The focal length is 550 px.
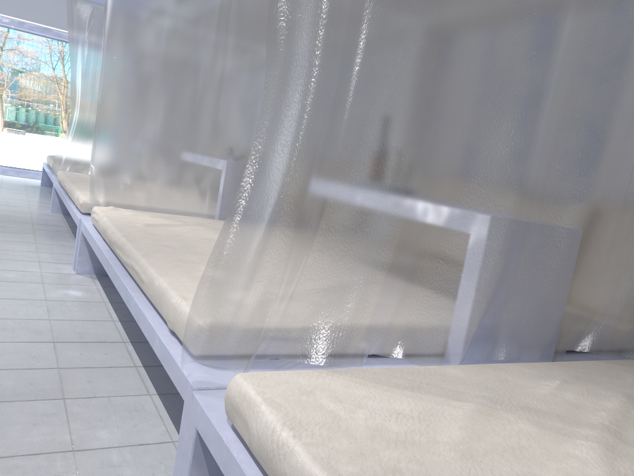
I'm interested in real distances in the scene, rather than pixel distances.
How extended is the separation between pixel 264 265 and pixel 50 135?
903 centimetres

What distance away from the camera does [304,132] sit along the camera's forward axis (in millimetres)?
1105

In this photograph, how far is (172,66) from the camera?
3.12 m

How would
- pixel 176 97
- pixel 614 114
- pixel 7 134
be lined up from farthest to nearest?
pixel 7 134
pixel 176 97
pixel 614 114

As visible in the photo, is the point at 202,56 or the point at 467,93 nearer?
the point at 467,93

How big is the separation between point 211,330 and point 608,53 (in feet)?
4.39

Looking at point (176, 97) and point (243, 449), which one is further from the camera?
point (176, 97)

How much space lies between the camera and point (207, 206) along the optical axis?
333 cm

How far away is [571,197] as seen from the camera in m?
1.61

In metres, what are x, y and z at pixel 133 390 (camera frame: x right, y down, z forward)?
(-0.59, 0.49, 1.75)

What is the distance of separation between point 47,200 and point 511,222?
17.6 feet

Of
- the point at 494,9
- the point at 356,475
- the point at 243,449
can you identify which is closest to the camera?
the point at 356,475

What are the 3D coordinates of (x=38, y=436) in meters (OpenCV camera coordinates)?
(-0.71, 0.51, 1.40)

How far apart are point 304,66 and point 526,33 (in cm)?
63

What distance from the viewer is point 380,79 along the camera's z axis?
48.0 inches

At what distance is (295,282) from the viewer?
122cm

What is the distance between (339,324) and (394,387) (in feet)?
0.75

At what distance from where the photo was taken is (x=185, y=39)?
3.14 m

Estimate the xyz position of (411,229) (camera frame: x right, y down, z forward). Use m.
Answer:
(0.23, -0.02, 1.31)

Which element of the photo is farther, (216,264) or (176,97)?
(176,97)

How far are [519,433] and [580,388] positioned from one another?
15.7 inches

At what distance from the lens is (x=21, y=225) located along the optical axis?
13.5ft

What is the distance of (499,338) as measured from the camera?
159cm
